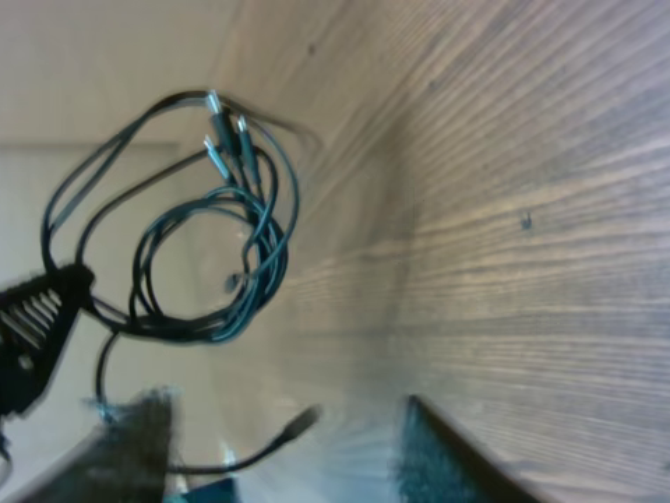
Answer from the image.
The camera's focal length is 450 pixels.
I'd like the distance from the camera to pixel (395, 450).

That's 41.8cm.

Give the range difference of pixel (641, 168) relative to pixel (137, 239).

Looks like -76.3cm.

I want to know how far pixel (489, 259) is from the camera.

Depth: 30.1cm.

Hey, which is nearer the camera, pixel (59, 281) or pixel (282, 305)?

That would be pixel (59, 281).

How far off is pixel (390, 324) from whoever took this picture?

Close to 40.1cm.

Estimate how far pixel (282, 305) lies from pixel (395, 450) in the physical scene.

It's about 24.7cm.

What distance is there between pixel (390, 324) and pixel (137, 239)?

Close to 76.7cm.

